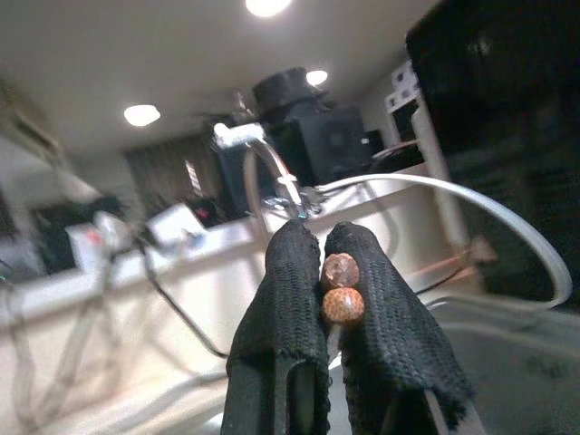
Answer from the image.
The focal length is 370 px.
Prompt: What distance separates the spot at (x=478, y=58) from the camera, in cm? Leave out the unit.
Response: 46.1

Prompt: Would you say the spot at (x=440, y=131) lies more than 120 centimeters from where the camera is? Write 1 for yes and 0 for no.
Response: 0

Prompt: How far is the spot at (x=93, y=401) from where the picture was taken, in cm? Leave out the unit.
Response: 52.7

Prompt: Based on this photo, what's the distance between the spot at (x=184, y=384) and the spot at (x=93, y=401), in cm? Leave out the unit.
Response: 12.8

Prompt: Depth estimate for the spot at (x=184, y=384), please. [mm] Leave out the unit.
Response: 559

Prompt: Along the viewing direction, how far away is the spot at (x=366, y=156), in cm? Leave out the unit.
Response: 71.8

